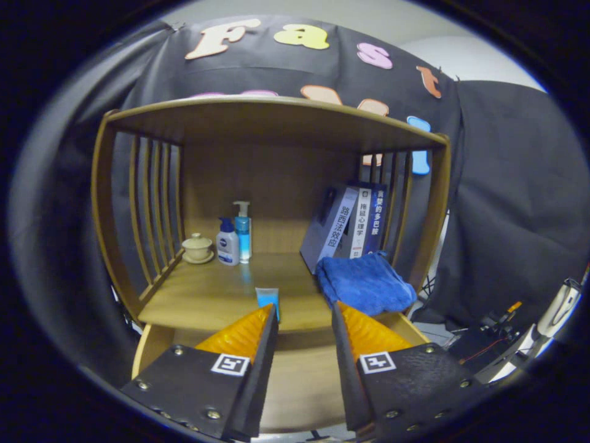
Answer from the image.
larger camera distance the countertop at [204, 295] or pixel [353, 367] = The countertop at [204, 295]
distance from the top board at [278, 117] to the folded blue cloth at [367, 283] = 363 mm
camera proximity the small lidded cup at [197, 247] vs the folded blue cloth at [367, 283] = The folded blue cloth
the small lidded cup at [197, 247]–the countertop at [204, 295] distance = 161 mm
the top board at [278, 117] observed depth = 281 mm
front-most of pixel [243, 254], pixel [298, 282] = Pixel [298, 282]
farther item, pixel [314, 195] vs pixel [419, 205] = Pixel [419, 205]
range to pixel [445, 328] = 864 mm
